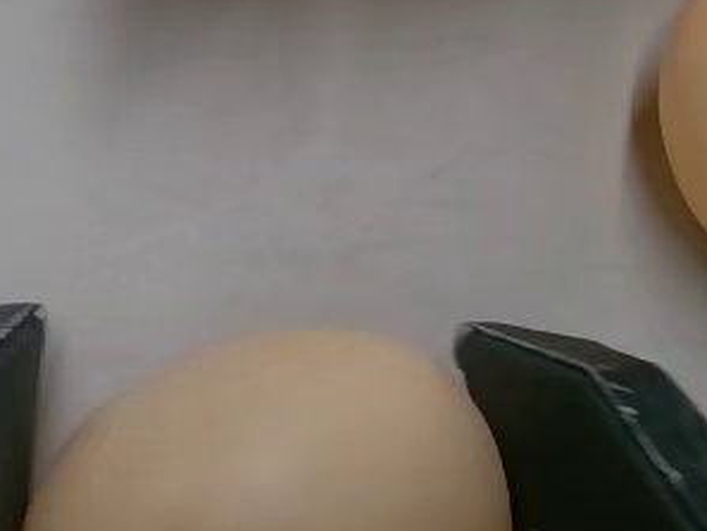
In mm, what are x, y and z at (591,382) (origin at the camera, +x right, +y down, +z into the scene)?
(19, 9, 80)

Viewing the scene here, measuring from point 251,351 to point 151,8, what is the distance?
0.056 meters

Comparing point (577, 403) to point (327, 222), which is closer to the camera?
point (577, 403)

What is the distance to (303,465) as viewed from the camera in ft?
0.243

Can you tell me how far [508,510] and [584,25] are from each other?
75 mm

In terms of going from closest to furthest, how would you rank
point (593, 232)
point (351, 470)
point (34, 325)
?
1. point (351, 470)
2. point (34, 325)
3. point (593, 232)

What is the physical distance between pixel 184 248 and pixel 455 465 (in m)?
0.045

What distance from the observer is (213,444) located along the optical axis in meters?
0.074

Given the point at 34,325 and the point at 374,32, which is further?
the point at 374,32

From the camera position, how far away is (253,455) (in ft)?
0.242

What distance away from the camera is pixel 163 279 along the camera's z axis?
0.357ft

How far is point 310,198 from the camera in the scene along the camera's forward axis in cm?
11.8

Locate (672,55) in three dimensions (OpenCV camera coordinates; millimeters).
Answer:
(38, -25, 122)

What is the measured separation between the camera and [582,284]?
124mm

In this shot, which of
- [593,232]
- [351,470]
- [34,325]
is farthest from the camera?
[593,232]

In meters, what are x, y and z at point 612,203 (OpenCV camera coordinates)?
(0.033, -0.008, 0.129)

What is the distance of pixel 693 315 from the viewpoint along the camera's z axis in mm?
126

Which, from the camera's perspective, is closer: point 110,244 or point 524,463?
point 524,463

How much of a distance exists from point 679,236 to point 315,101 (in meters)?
0.050

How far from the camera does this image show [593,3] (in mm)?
137

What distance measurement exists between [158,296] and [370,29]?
4.7 centimetres

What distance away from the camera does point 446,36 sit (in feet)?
0.426
